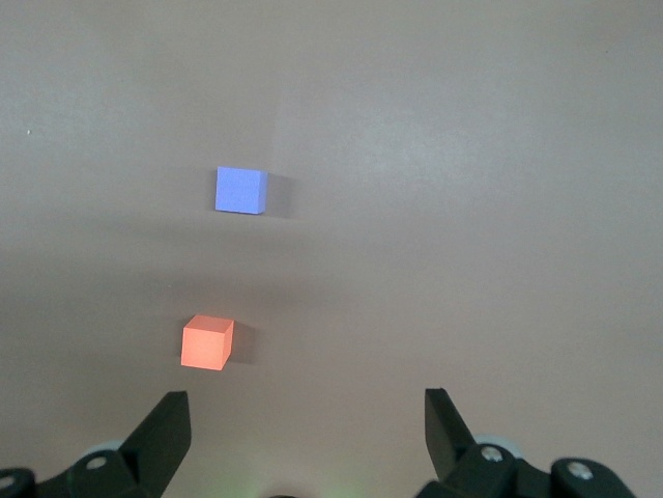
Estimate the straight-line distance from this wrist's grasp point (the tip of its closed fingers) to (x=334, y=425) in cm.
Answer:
57.2

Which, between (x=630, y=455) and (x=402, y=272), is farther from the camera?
(x=630, y=455)

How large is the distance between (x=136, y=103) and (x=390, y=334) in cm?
53.1

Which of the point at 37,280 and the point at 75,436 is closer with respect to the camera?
the point at 37,280

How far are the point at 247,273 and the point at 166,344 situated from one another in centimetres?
18.6

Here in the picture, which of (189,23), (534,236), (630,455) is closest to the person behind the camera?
(189,23)

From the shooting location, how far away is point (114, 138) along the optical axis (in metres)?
0.606

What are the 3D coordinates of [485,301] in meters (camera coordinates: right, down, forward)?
(0.243, 0.081, 0.642)

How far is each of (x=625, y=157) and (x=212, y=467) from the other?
0.842 meters

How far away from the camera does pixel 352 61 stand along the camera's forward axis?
0.583m

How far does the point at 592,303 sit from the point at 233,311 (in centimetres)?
57.9

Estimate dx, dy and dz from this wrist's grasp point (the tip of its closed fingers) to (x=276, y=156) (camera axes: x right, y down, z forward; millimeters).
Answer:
(-77, -203, 444)

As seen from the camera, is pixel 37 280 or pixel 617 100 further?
pixel 37 280

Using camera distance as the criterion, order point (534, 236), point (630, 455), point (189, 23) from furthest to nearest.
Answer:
point (630, 455), point (534, 236), point (189, 23)

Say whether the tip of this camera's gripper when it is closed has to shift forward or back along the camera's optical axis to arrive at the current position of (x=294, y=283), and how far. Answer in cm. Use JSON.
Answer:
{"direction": "forward", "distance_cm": 47.9}

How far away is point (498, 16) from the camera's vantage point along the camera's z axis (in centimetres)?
57.0

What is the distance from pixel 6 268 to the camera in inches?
25.26

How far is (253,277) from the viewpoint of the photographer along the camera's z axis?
642mm

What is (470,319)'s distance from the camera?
647 millimetres

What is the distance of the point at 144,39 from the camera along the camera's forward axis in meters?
0.582

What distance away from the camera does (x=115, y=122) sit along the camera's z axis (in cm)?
60.2

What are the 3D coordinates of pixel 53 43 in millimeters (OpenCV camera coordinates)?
(-412, -305, 584)

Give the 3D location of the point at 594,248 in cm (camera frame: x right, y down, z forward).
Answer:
(40.9, -0.3, 62.5)

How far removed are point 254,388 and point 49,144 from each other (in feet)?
1.644

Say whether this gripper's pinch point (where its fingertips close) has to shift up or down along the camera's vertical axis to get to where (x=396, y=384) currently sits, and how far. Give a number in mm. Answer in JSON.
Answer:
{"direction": "down", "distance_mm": 163}

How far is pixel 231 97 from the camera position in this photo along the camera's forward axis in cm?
59.4

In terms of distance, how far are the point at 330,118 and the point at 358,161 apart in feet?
0.247
